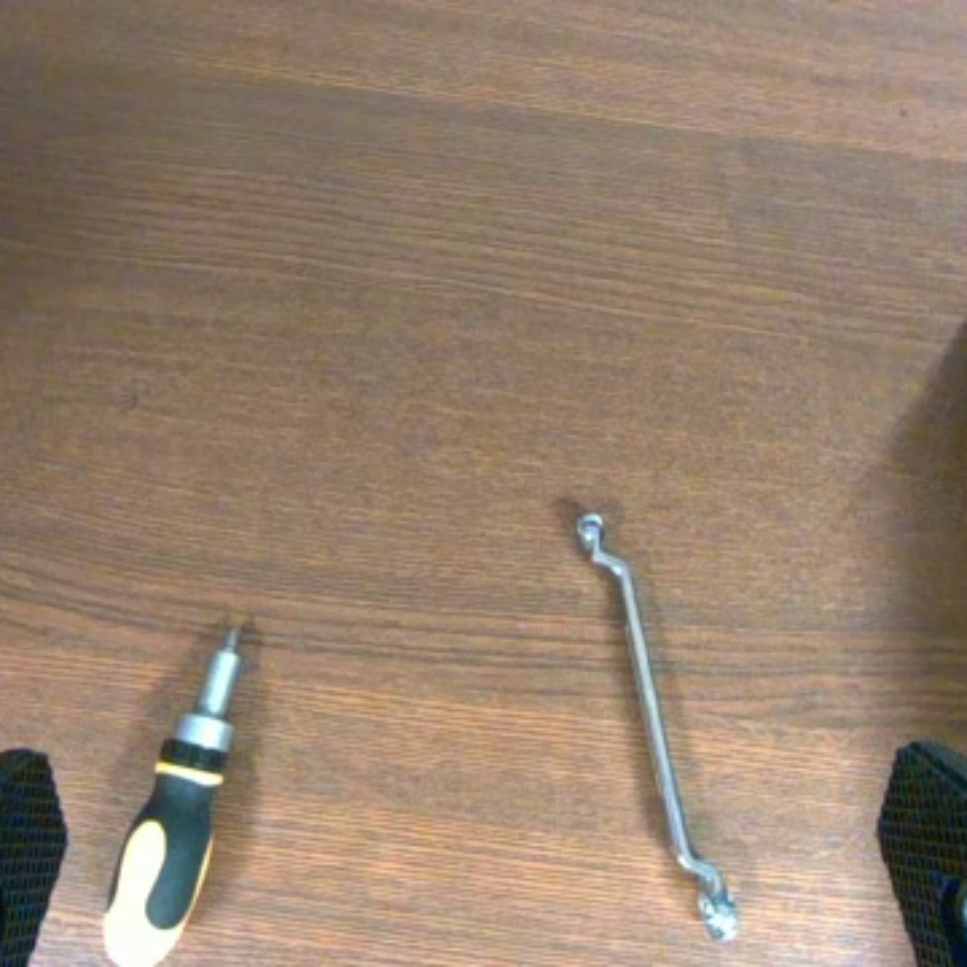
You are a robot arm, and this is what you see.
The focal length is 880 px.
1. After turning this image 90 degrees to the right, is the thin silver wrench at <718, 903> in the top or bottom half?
Bottom.
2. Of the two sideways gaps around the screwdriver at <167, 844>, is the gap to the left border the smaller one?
Yes.
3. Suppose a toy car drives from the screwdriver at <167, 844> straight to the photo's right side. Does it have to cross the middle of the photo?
Yes.
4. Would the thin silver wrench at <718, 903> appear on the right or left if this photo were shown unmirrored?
Right.
